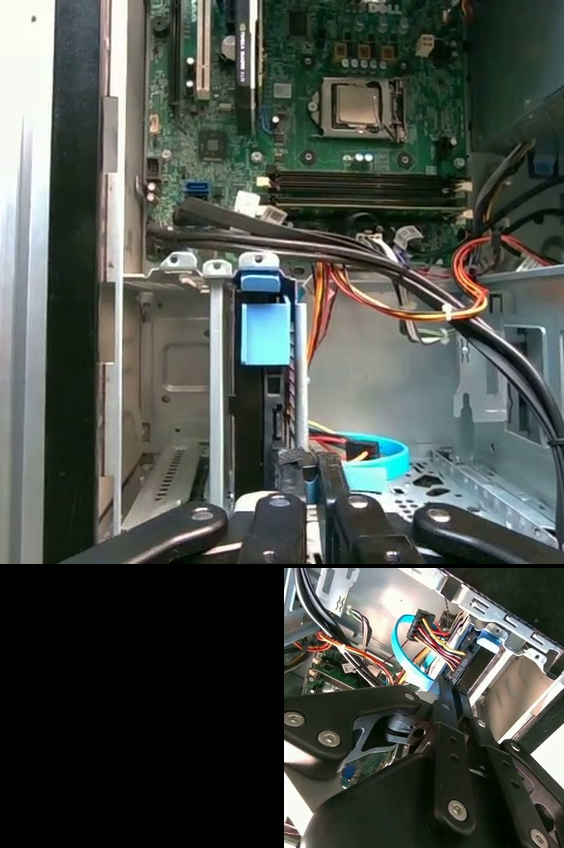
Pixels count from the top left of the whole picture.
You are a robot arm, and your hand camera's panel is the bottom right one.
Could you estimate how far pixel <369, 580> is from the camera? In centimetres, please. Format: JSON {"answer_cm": 30.7}
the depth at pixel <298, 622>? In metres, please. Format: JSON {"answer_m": 0.265}
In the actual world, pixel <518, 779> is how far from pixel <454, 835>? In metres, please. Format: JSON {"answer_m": 0.040}
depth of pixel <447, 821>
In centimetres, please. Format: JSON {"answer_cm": 6.0}
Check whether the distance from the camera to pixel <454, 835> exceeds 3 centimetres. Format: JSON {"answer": true}
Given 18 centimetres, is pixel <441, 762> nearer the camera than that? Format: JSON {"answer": true}
